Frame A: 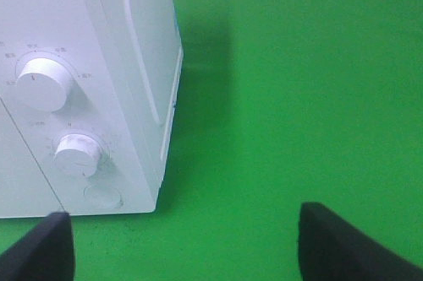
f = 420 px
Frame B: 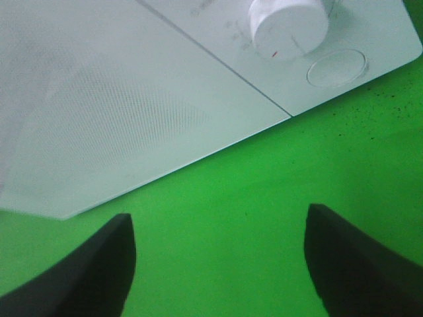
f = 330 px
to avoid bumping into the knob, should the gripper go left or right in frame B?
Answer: left
